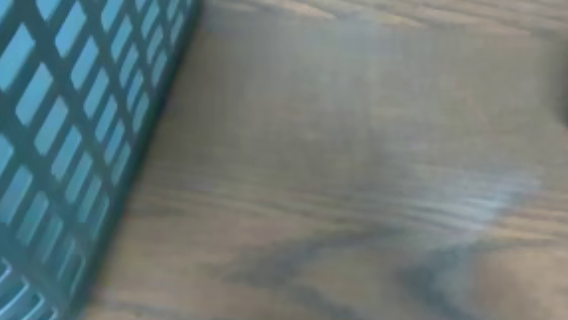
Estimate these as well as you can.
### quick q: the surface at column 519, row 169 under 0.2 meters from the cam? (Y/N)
N

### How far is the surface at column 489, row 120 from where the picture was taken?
Measured from the camera, the surface at column 489, row 120 is 0.455 meters away.

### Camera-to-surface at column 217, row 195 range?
The z-distance from the camera to the surface at column 217, row 195 is 0.439 meters.

